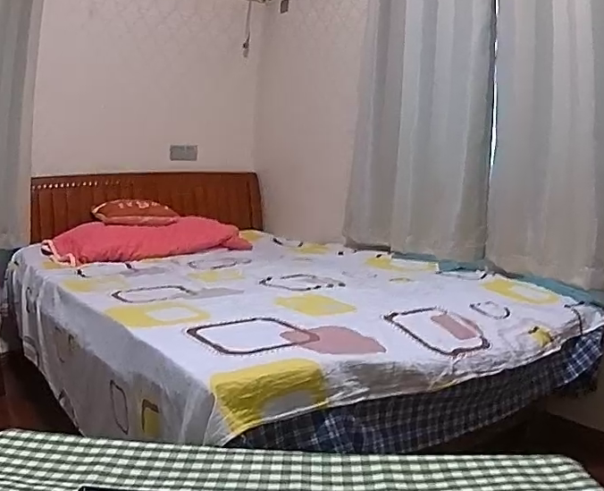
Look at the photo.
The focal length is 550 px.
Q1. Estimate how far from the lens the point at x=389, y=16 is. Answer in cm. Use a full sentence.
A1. Measured from the camera, the point at x=389, y=16 is 241.0 cm away.

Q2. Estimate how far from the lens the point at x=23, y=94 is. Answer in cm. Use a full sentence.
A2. Measured from the camera, the point at x=23, y=94 is 242.1 cm away.

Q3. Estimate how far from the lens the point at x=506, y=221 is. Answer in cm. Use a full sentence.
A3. Measured from the camera, the point at x=506, y=221 is 199.8 cm away.

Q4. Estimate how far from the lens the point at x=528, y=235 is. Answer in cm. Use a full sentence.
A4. Measured from the camera, the point at x=528, y=235 is 190.9 cm away.

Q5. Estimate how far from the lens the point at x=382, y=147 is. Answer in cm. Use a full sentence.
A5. Measured from the camera, the point at x=382, y=147 is 249.3 cm away.

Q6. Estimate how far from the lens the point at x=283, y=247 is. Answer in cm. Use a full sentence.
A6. Measured from the camera, the point at x=283, y=247 is 277.8 cm away.

